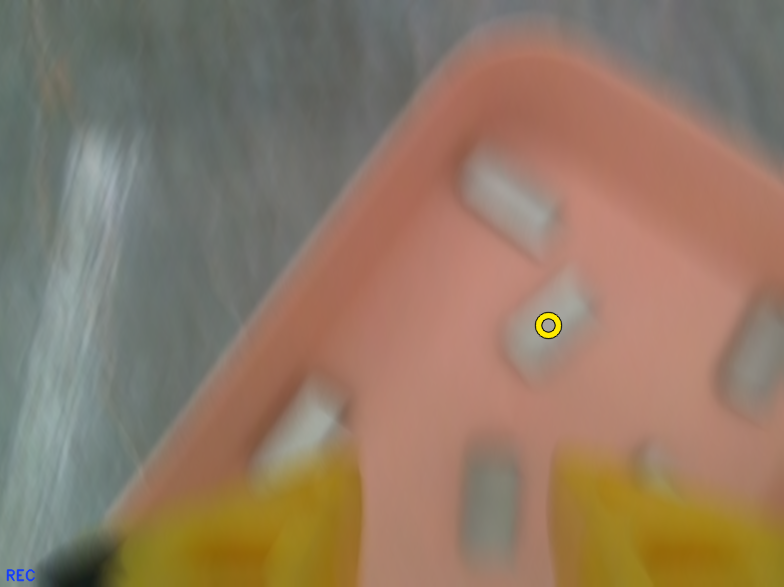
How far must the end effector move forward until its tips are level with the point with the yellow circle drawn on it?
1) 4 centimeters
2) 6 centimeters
2) 6 centimeters
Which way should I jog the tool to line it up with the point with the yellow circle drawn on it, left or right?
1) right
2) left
1) right
